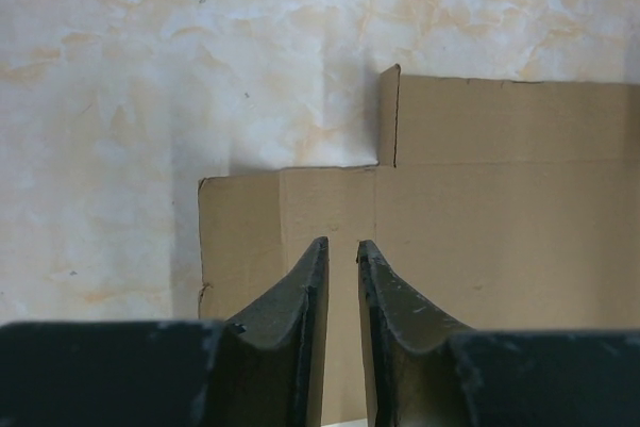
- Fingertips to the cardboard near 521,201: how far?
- approx. 211mm
